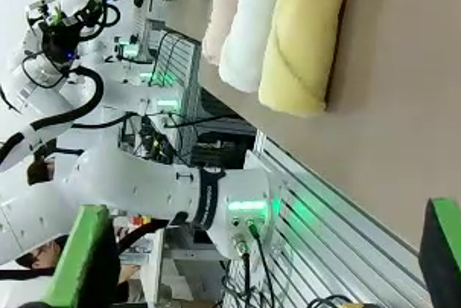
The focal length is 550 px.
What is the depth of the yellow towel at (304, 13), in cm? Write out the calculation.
Physical span ≈ 7.0 cm
Opposite edges: (274, 9), (337, 19)
Span in pixels = sqrt((337 - 274)^2 + (19 - 9)^2) = 64 px
Distance from the camera = focal length * physical span / span in pixels = 550 * 7.0 / 64 = 60.2 cm
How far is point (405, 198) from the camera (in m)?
0.454
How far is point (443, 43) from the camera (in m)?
0.437
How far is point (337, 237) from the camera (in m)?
0.836
